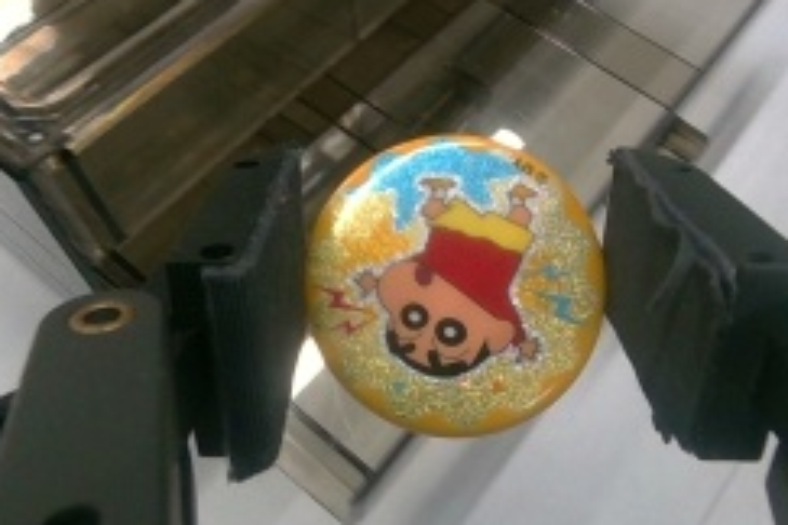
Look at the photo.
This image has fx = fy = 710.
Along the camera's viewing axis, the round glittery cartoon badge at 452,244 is 94 mm out.
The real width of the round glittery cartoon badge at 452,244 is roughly 40 mm.
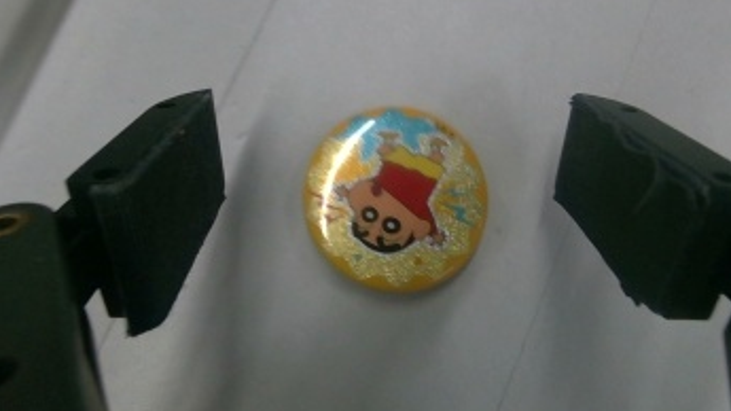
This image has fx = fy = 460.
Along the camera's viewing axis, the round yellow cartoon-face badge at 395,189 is 108 mm out.
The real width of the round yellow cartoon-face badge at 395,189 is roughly 43 mm.
